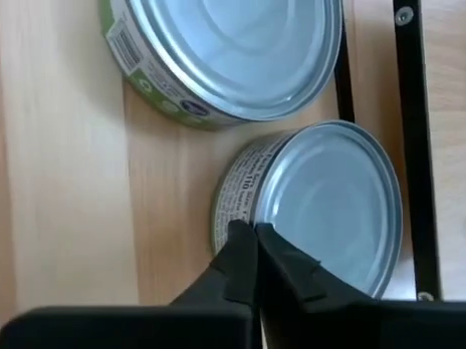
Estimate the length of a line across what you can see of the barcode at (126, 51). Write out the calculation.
True size ≈ 1.3 cm
Edges: (115, 31), (135, 66)
Size in the image = √((135 - 115)² + (66 - 31)²) = 40 px
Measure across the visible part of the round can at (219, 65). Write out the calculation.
True size ≈ 8.4 cm
Edges: (119, 65), (334, 65)
Size in the image = 334 - 119 = 215 px
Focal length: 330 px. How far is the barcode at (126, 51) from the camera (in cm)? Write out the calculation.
Depth = focal length · true size / size in the image = 330 · 1.3 / 40 = 10.7 cm
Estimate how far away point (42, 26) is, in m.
0.108
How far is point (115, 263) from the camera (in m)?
0.123
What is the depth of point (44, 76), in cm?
10.9
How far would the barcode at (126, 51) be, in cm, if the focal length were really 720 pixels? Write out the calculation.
Depth = focal length · true size / size in the image = 720 · 1.3 / 40 = 23.4 cm
